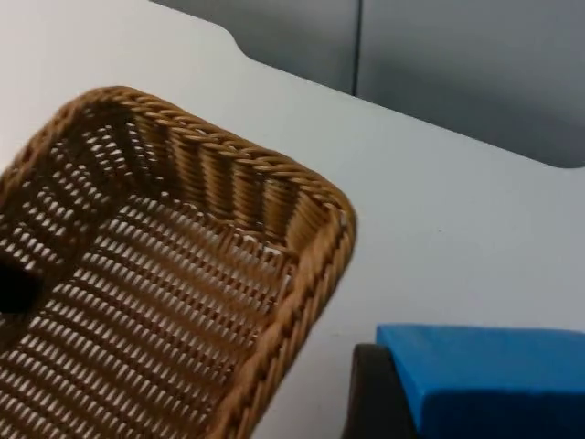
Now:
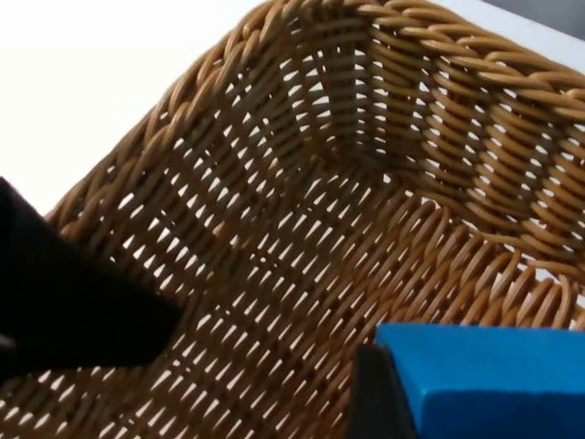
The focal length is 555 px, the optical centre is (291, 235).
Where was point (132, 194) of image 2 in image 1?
[3, 214]
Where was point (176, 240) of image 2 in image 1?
[33, 239]
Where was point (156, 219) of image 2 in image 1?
[18, 228]
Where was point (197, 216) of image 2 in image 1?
[44, 225]
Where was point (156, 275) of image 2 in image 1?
[22, 261]
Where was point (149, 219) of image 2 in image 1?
[13, 228]
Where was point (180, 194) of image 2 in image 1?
[30, 213]
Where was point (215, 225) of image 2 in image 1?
[57, 229]
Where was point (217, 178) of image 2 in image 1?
[54, 202]
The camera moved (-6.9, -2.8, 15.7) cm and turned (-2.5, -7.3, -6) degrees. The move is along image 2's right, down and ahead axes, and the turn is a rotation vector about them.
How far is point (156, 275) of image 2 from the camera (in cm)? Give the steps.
Same point in image 1: (22, 261)
Lens distortion: small
Without the rotation = (22, 261) rotated by (2.5, 7.3, 6) degrees = (105, 213)
Shift in y = 213 - 275 = -62 px
Pixels from centre = 213 - 235 = -22 px
Depth = (focal length * move down - pixels from centre * move ahead) / shift = (555 * (-2.8) - (-22) * 15.7) / (-62) = (-1554 - (-345.4)) / (-62) = -1208.6 / (-62) = 19.5 cm
